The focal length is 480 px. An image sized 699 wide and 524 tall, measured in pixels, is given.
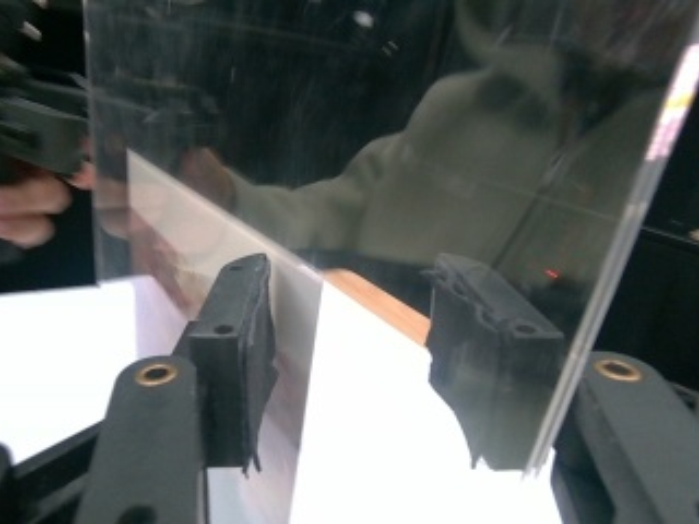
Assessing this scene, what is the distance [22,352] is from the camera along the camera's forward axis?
1.372 ft

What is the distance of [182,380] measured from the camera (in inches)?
2.53

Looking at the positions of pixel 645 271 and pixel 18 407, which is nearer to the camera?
pixel 18 407

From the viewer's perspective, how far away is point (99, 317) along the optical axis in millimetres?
497

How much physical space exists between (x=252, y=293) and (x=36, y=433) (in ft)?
1.163

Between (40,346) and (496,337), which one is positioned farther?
(40,346)

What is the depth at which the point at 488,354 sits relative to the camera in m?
0.076

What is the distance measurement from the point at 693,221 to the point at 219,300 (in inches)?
68.24

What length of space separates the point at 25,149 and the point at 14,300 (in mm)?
362

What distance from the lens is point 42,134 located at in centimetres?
21.4

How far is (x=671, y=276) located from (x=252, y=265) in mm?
1777

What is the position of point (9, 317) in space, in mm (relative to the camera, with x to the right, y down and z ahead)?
(-350, 58, 462)

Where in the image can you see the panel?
(376, 164)

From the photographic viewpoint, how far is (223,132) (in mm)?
135

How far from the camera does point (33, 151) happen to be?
21.6 centimetres

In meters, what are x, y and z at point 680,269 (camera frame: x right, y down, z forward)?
(1.018, 0.023, 1.539)

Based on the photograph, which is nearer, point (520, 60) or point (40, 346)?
point (520, 60)

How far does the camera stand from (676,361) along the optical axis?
1.577 metres
